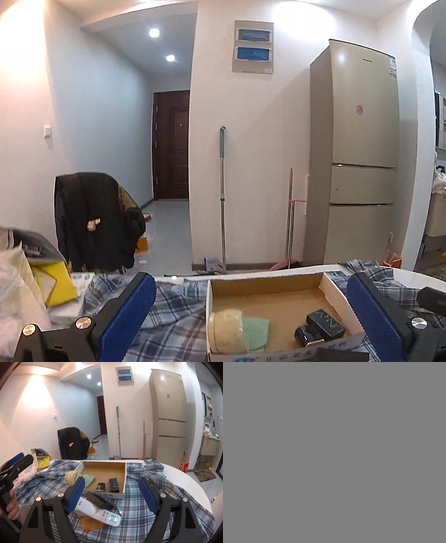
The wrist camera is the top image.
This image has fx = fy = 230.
Find the depth of the surface at x=394, y=101. [m]
1.15 m
What is the true 3D distance from the surface at x=394, y=101 to the surface at x=307, y=79? [m]
0.73 m
For this image, is the camera closer to the surface at x=347, y=151 or not, when compared with the surface at x=322, y=24? (yes/no)
yes
Which is the far one, the surface at x=159, y=132 or the surface at x=308, y=107?
the surface at x=159, y=132
The surface at x=222, y=120 — depth? [m]
1.73 m
